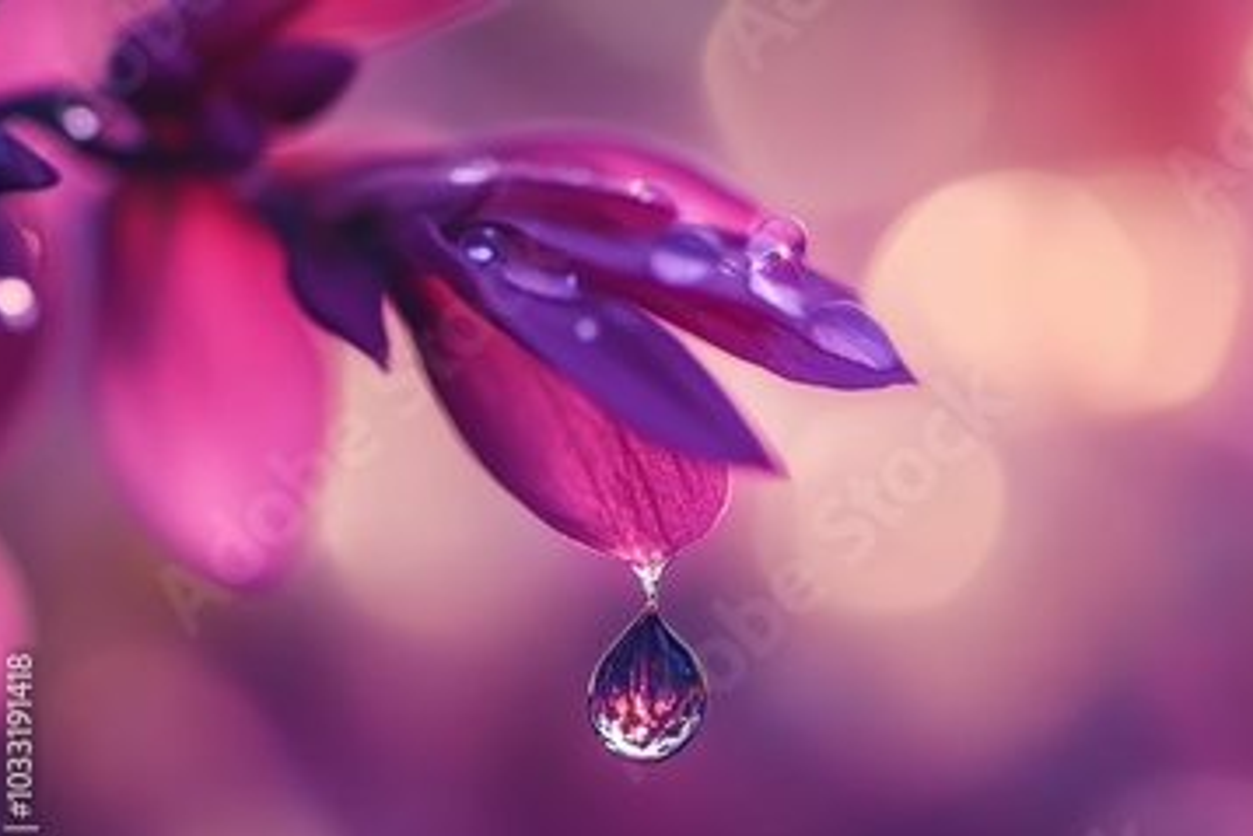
Width of the magenta petal near 208,379 greater than 2 centimeters? Reply YES or NO. NO
If you measured straight from the purple flower near 575,320 to the small water bead near 649,690 with a ruler, what would you get, in cm? A rough figure will do. Digits only. 3
What is the distance between the camera and the small water bead near 649,690, in cm? A rough figure will do. Digits only. 9
